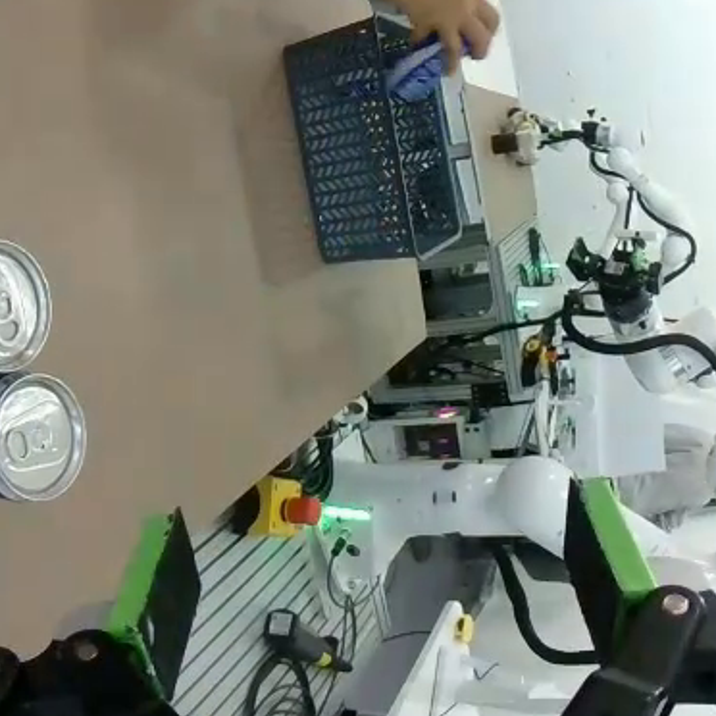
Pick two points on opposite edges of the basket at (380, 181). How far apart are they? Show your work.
Actual size ≈ 28.4 cm
Edge pixels: (352, 25), (396, 256)
Size in the image = √((396 - 352)² + (256 - 25)²) = 235 px
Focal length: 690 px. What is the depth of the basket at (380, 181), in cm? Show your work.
Distance = focal length × actual size / size in the image = 690 × 28.4 / 235 = 83.4 cm
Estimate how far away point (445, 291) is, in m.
3.126
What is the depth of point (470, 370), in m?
2.967
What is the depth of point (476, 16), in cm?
65.8
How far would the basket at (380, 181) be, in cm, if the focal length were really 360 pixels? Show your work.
Distance = focal length × actual size / size in the image = 360 × 28.4 / 235 = 43.5 cm
